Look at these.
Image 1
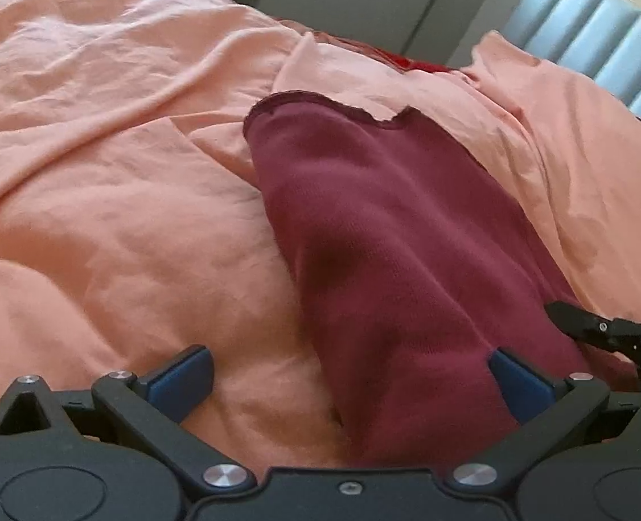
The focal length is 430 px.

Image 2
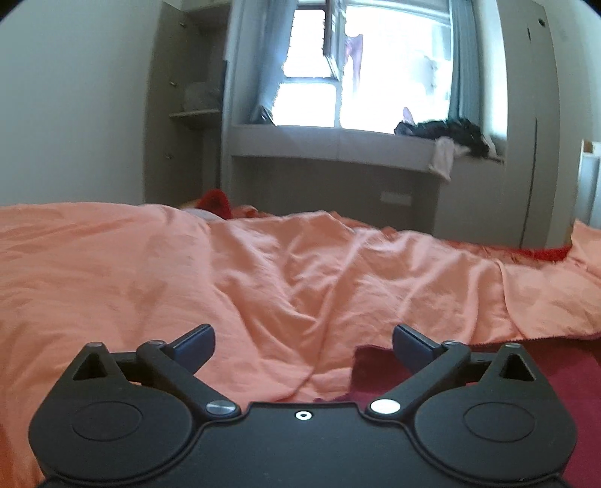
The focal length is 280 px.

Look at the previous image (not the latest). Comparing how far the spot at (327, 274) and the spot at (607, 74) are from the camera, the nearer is the spot at (327, 274).
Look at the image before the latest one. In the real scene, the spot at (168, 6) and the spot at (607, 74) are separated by 48.0 inches, point to point.
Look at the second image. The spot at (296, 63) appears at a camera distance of 79.3 inches.
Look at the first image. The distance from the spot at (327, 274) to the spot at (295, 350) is 1.3 inches.
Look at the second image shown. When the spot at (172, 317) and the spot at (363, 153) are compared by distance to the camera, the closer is the spot at (172, 317).
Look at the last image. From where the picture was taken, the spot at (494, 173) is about 58.3 inches away.
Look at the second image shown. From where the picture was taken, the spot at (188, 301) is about 13.1 inches away.
